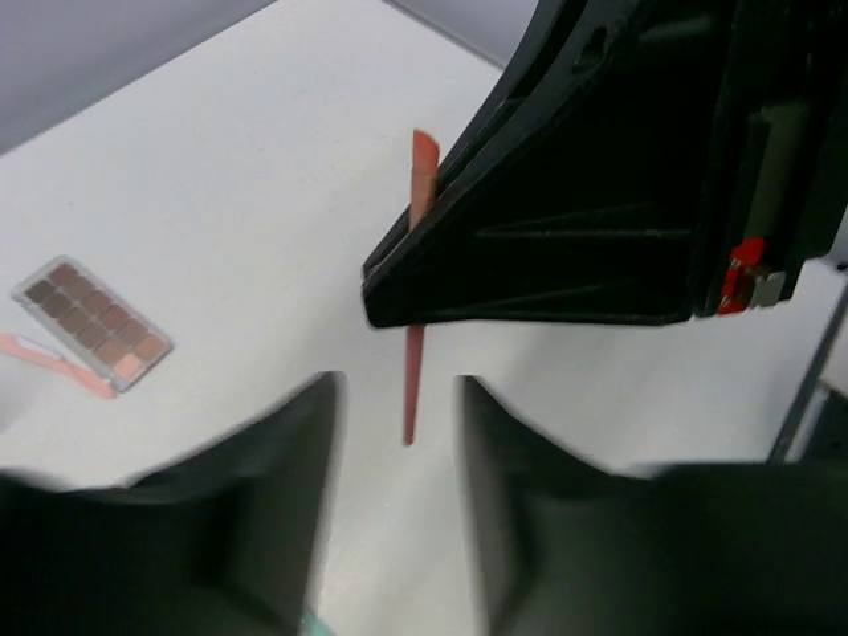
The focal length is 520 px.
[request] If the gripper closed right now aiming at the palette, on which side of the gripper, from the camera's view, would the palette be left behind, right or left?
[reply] left
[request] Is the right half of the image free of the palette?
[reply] yes
